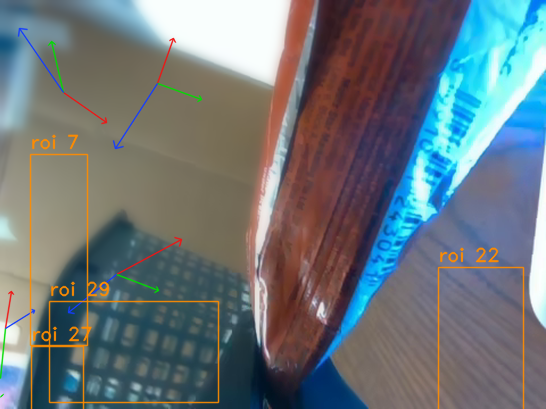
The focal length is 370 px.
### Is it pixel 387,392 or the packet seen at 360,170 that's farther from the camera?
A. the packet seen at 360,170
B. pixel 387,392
B

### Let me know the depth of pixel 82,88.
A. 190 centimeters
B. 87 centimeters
B

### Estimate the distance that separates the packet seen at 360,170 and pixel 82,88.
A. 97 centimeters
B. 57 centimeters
A

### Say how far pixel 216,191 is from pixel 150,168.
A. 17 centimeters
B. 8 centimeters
A

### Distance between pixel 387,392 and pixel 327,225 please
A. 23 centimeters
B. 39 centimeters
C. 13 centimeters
A

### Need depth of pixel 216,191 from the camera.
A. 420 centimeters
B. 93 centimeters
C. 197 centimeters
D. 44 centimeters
B

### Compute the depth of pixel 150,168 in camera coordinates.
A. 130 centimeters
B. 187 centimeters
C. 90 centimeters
C

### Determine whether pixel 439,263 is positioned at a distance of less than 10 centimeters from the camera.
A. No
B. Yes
A

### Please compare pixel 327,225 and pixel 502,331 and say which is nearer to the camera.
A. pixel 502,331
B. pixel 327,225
B

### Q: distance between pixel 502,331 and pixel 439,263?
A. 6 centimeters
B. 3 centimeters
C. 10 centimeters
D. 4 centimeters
A

